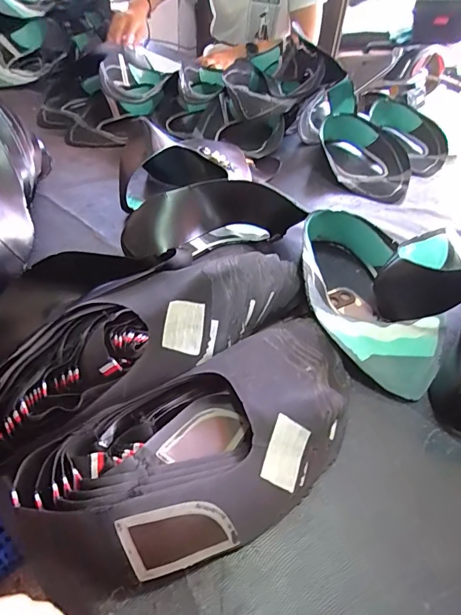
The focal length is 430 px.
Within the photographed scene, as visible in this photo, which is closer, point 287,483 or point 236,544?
point 236,544

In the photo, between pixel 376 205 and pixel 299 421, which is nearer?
pixel 299 421

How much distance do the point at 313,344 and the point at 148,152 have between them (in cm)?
34.8

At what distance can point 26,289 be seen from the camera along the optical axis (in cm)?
44.5

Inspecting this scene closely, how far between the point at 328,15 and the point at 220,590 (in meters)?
2.246

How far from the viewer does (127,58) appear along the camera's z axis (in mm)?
939

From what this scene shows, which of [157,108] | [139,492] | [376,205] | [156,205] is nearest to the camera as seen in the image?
[139,492]

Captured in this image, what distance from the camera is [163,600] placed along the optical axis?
274mm

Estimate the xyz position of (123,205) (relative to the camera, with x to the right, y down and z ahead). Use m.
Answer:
(-0.147, -0.140, 0.590)

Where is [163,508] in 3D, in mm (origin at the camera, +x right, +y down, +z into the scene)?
(-43, 127, 270)

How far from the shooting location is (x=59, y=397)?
305mm

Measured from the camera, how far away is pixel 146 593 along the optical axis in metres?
0.275

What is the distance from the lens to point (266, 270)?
0.424 metres

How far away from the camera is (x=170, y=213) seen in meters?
0.496

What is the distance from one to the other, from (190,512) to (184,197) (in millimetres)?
339

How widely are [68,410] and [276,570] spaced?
180mm

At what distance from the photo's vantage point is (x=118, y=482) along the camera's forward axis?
26.1 cm

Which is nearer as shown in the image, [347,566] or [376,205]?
[347,566]

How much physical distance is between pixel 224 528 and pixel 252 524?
2.3cm

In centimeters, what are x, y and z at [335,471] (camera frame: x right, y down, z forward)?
(8.7, 13.4, 35.0)

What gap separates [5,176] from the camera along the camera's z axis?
488 mm

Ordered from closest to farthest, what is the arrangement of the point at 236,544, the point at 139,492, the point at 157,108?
1. the point at 139,492
2. the point at 236,544
3. the point at 157,108

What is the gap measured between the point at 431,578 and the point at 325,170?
2.150 feet
